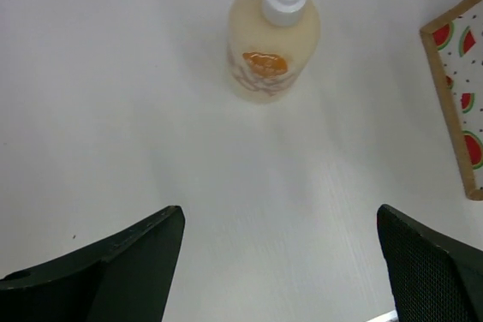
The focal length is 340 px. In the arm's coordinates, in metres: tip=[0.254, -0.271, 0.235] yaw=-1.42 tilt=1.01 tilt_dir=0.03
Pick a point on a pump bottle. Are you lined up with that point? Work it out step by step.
Pump bottle: pixel (272, 41)
Where the gripper would land if lowered vertically: (241, 214)
Error right in the image: about 0.011 m
Error up in the image: about 0.128 m
Image right, in the arm's axes = (cos(yaw), sin(yaw)) = (cos(-1.42), sin(-1.42)) = (0.150, -0.989)
Image up, in the arm's axes = (-sin(yaw), cos(yaw)) = (0.989, 0.150)
Move = error right * image right + error up * image up = 0.011 * (0.150, -0.989) + 0.128 * (0.989, 0.150) = (0.128, 0.008) m
Target = tip + move = (0.254, -0.271) + (0.128, 0.008) = (0.382, -0.263) m
Length of the move = sqrt(0.128^2 + 0.008^2) = 0.128 m
Lined up (within 0.02 m)? 0.128 >= 0.02, so no
